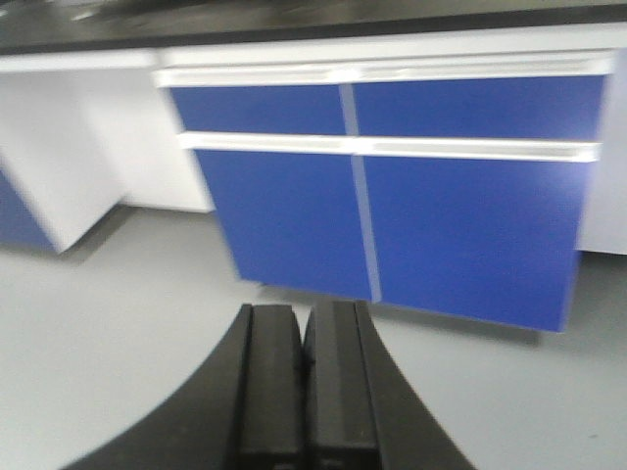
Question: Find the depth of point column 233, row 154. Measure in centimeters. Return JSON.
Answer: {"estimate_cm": 100.0}

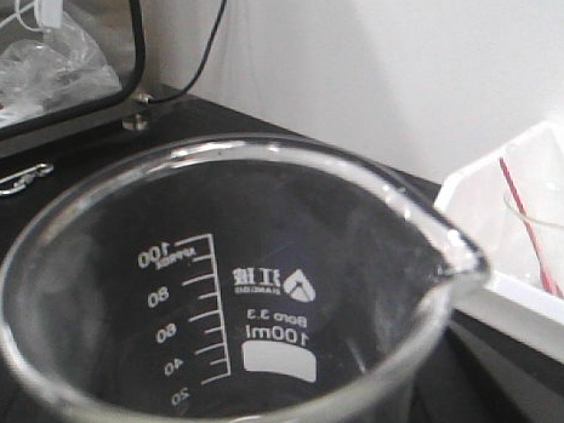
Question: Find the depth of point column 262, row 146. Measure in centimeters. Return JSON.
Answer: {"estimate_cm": 12.2}

